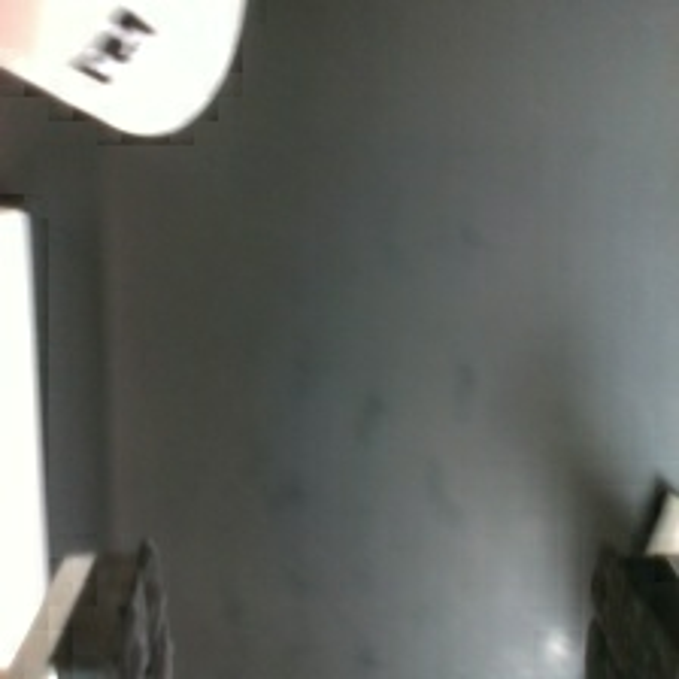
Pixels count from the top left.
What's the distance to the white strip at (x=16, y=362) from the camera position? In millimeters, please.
204mm
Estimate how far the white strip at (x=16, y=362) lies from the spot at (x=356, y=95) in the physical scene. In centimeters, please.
15.7cm
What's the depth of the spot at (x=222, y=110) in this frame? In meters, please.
0.192m
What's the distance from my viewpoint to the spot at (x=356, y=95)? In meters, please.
0.189m
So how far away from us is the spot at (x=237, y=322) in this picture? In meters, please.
0.202m
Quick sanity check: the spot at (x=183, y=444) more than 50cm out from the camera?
no
